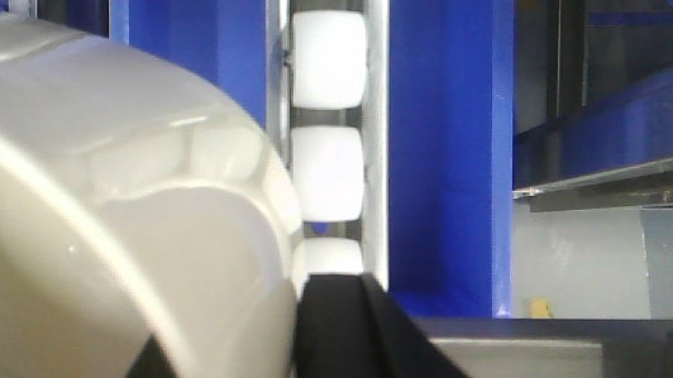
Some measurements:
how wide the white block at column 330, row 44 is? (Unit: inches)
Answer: Just about 0.9in.
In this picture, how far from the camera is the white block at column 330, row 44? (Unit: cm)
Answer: 19.8cm.
